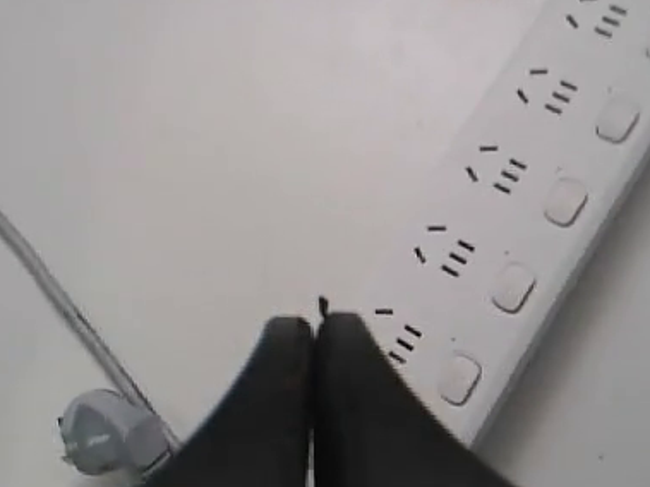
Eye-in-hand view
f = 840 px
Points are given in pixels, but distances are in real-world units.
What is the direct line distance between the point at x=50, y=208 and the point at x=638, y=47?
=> The actual distance between the point at x=50, y=208 and the point at x=638, y=47 is close to 11.7 in.
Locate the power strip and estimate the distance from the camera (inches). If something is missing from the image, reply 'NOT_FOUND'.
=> x=551, y=172, 13.6 in
